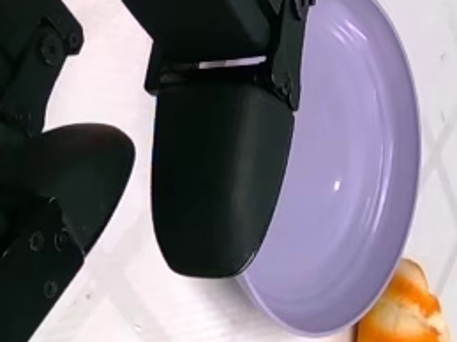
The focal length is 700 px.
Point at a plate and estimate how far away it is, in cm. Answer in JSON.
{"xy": [322, 268], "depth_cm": 41.8}
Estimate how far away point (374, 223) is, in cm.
45.1
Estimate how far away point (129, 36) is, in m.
0.31
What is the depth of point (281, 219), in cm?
39.4
